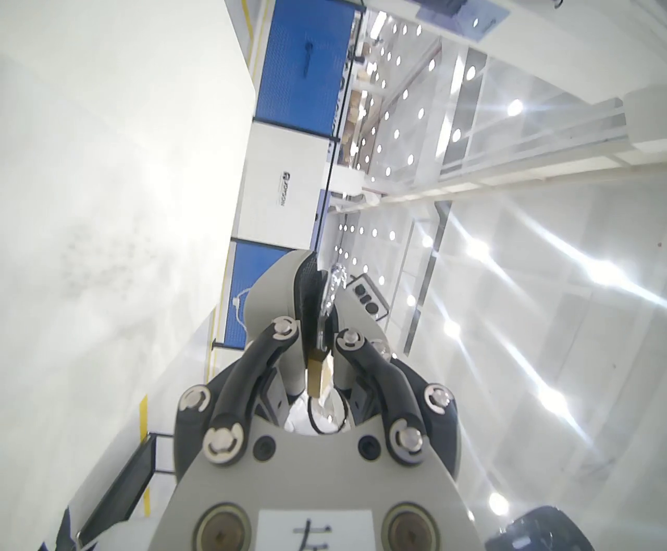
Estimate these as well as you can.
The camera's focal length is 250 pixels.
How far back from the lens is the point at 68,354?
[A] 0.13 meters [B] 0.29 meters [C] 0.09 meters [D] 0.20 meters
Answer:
[D] 0.20 meters
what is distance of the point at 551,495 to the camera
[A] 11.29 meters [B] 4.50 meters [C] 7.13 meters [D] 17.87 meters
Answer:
[B] 4.50 meters
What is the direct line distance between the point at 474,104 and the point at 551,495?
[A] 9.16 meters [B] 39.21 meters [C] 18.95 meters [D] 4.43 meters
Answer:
[A] 9.16 meters
